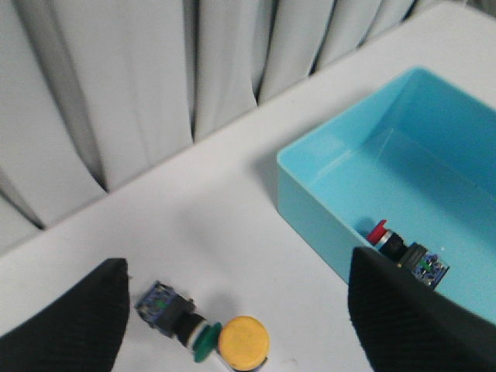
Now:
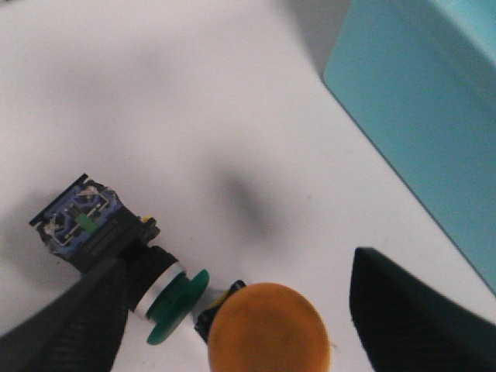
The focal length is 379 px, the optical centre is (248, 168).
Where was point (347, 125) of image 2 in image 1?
[295, 236]
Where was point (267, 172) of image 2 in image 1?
[252, 269]
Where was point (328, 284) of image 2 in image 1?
[290, 328]
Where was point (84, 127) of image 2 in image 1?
[154, 256]
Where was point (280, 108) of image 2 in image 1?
[257, 231]
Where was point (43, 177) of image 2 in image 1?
[135, 286]
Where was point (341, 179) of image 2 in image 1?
[294, 268]
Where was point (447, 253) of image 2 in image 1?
hidden
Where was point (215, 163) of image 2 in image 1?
[223, 267]
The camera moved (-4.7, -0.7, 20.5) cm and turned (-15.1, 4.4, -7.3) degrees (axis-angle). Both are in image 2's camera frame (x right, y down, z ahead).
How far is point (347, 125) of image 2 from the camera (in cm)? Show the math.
Match in image 1: (295, 236)
Lens distortion: small
Corrected for the turn = (295, 236) rotated by (15.1, -4.4, 7.3) degrees = (263, 139)
Shift in x = 263 − 347 = -84 px
Pixels from centre = 263 − 248 = 15 px
Depth = (focal length × move right − pixels from centre × move ahead) ÷ shift = (379 × (-4.7) − 15 × 20.5) ÷ (-84) = (-1781.3 − 307.5) ÷ (-84) = -2088.8 ÷ (-84) = 24.9 cm
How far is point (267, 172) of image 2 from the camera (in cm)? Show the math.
Match in image 1: (252, 269)
Lens distortion: small
Corrected for the turn = (252, 269) rotated by (15.1, -4.4, 7.3) degrees = (217, 165)
Shift in x = 217 − 267 = -50 px
Pixels from centre = 217 − 248 = -31 px
Depth = (focal length × move right − pixels from centre × move ahead) ÷ shift = (379 × (-4.7) − (-31) × 20.5) ÷ (-50) = (-1781.3 − (-635.5)) ÷ (-50) = -1145.8 ÷ (-50) = 22.9 cm
